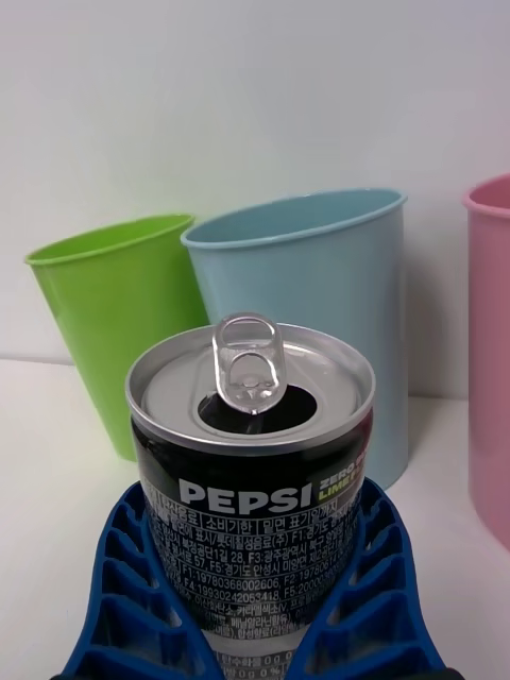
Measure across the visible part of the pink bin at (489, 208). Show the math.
True span: about 23.2 cm
Edge pixels: (486, 182), (486, 525)
Span in pixels = 525 - 182 = 343 px
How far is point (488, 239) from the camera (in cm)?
20.7
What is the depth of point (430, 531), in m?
0.298
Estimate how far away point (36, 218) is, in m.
0.572
